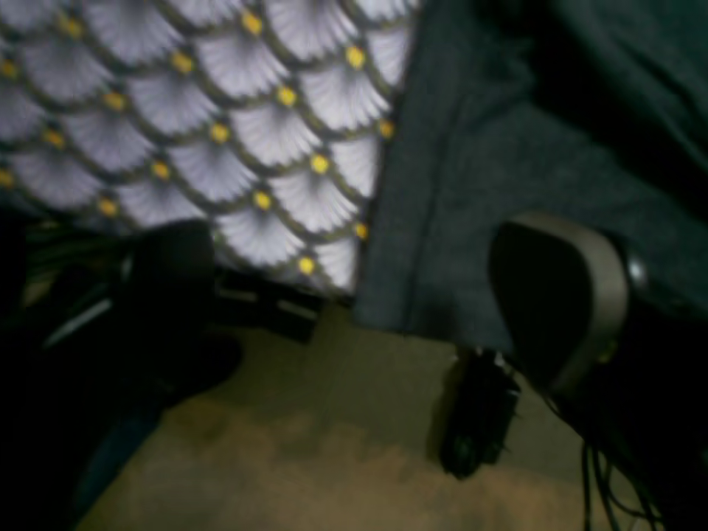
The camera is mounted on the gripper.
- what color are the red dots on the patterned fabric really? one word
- yellow
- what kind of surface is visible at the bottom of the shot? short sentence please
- it looks like a plain brownish-grey floor.
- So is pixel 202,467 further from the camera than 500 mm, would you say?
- yes
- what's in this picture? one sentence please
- a blurry view of a pale fan-patterned fabric with yellow dots next to a plain dark one, with black gripper fingers on either side and a small black object and some cables below.
